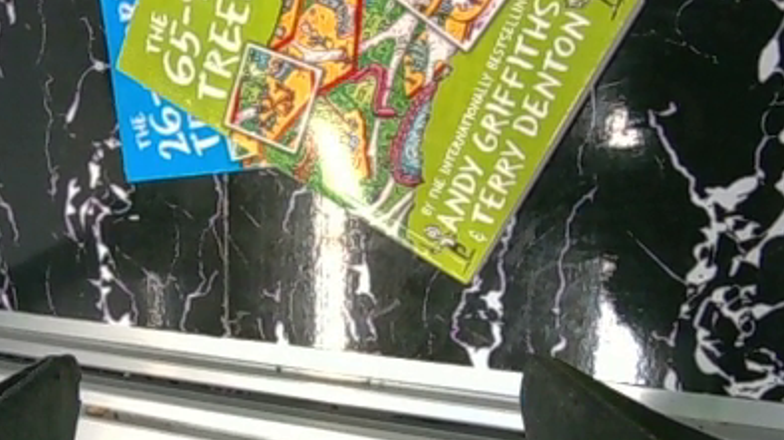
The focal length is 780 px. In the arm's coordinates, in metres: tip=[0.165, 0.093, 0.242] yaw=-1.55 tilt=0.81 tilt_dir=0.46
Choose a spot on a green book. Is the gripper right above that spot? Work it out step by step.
Green book: pixel (402, 48)
Going straight down, the gripper lands at: (490, 250)
Offset right in the image ≈ -0.036 m
Offset up in the image ≈ 0.082 m
Image right, in the arm's axes = (cos(yaw), sin(yaw)) = (cos(-1.55), sin(-1.55)) = (0.021, -1.000)
Image up, in the arm's axes = (-sin(yaw), cos(yaw)) = (1.000, 0.021)
Move = offset right · image right + offset up · image up = -0.036 · (0.021, -1.000) + 0.082 · (1.000, 0.021) = (0.081, 0.038) m
Target = tip + move = (0.165, 0.093) + (0.081, 0.038) = (0.246, 0.131) m
Distance to move = √(0.081² + 0.038²) = 0.089 m
Lined up (within 0.02 m)? 0.089 ≥ 0.02, so no
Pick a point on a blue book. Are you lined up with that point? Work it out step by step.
Blue book: pixel (168, 144)
Going straight down, the gripper lands at: (490, 250)
Offset right in the image ≈ -0.168 m
Offset up in the image ≈ 0.046 m
Image right, in the arm's axes = (cos(yaw), sin(yaw)) = (cos(-1.55), sin(-1.55)) = (0.021, -1.000)
Image up, in the arm's axes = (-sin(yaw), cos(yaw)) = (1.000, 0.021)
Move = offset right · image right + offset up · image up = -0.168 · (0.021, -1.000) + 0.046 · (1.000, 0.021) = (0.042, 0.169) m
Target = tip + move = (0.165, 0.093) + (0.042, 0.169) = (0.207, 0.262) m
Distance to move = √(0.042² + 0.169²) = 0.174 m
Lined up (within 0.02 m)? 0.174 ≥ 0.02, so no
